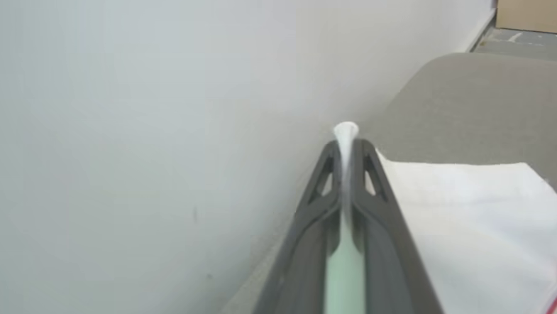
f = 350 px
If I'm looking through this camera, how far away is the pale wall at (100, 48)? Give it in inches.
About 12.6 inches.
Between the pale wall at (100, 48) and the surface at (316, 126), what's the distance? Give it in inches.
About 12.9 inches.
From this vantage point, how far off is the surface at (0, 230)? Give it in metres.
I'd estimate 0.304 metres.
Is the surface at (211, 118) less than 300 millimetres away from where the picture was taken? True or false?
false
